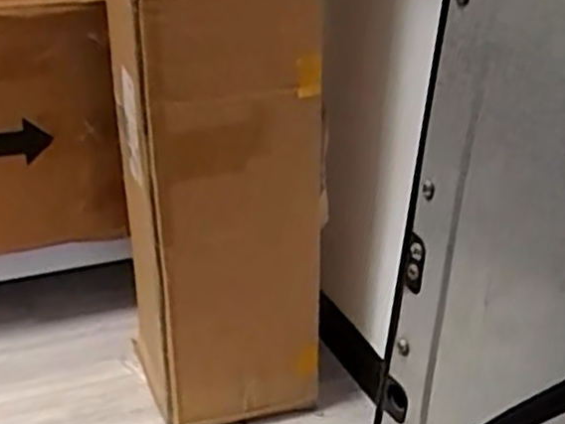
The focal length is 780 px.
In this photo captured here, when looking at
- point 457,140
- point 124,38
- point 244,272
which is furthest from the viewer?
point 244,272

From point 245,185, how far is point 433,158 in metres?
0.575

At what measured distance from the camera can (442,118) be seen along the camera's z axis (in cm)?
27.6

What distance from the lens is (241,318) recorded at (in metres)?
0.947

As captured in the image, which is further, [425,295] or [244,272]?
[244,272]

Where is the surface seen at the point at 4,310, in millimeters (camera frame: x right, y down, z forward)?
(-424, 149, 1154)

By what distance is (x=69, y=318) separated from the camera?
115.4 cm

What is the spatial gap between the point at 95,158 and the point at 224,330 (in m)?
0.294

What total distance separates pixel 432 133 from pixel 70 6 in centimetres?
77.2

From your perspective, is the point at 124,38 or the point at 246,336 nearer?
the point at 124,38

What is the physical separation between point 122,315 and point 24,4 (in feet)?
1.499

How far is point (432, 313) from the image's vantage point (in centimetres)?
31.4

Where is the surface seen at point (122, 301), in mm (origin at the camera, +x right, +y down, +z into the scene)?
(-239, 134, 1146)

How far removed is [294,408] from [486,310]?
75.1cm

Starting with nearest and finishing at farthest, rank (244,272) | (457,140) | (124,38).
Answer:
(457,140), (124,38), (244,272)

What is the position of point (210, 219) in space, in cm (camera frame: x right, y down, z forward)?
(-8.1, 0.9, 86.7)

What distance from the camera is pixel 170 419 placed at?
95.3 centimetres

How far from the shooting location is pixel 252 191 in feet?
2.847

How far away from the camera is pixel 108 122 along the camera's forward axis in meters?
0.997

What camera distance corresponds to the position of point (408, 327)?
1.078ft

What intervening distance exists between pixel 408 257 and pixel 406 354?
0.143ft

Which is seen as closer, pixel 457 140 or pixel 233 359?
pixel 457 140

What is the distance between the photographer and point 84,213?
107.6cm
